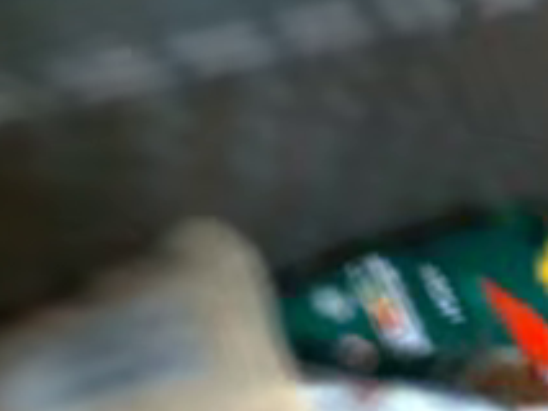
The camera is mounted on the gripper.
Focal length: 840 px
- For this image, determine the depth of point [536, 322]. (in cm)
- approximately 35.9 cm
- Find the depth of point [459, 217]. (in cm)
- approximately 41.6 cm
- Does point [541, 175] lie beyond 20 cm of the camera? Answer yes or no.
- yes
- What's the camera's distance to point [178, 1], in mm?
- approximately 247 mm
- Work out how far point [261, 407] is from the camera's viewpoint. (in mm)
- approximately 297 mm
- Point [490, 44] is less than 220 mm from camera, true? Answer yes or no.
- no
